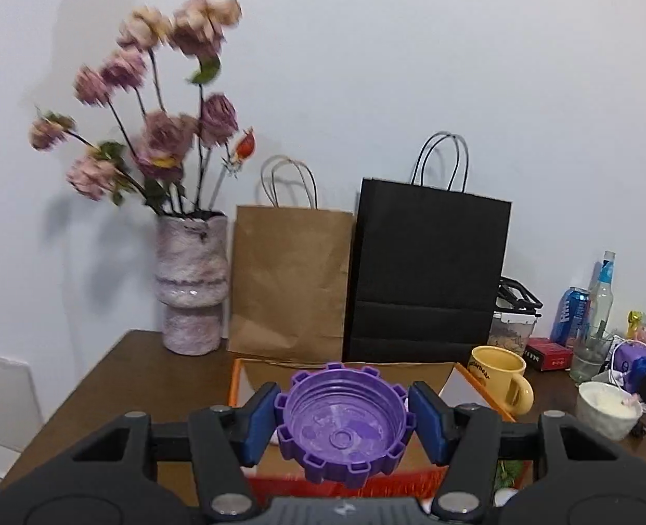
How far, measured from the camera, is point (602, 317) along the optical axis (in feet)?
2.378

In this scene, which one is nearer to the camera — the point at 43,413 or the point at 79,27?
the point at 79,27

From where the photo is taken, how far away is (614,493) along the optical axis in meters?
0.046

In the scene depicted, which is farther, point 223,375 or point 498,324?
point 498,324

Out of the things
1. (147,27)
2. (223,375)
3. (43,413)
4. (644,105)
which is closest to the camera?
(147,27)

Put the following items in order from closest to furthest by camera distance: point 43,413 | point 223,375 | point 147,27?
1. point 147,27
2. point 223,375
3. point 43,413

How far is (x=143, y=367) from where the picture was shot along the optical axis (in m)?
0.581

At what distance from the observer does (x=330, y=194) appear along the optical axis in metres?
0.703

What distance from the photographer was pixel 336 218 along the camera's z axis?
25.97 inches

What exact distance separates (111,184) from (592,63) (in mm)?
990

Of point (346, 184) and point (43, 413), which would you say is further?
point (43, 413)

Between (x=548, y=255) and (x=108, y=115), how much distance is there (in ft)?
3.140

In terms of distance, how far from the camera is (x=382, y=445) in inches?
5.04

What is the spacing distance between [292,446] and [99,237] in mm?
747

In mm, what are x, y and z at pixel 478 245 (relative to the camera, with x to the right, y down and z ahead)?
(261, -31, 621)

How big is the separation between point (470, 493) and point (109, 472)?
7.0cm

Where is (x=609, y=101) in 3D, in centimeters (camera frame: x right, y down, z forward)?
(64.9, -39.3, 65.9)

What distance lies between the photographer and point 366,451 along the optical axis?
0.414ft

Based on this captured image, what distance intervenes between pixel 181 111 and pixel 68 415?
54.8cm

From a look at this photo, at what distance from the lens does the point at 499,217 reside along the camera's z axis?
0.611 metres

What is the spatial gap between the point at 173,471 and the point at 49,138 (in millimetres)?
540

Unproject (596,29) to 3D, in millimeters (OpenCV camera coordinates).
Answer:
(622, -571, 618)

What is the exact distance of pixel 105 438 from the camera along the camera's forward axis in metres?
0.079
